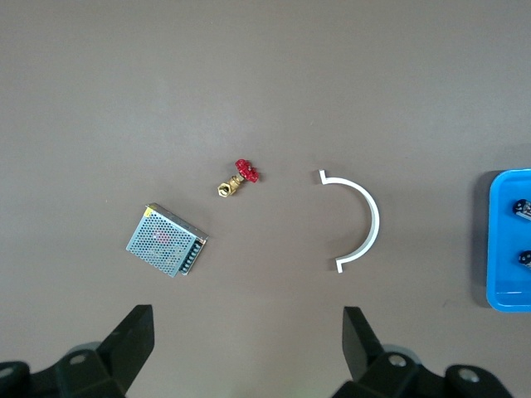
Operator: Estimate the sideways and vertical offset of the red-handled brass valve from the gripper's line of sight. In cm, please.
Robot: 2.7 centimeters left, 7.7 centimeters up
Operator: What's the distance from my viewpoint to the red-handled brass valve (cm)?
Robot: 57.5 centimeters
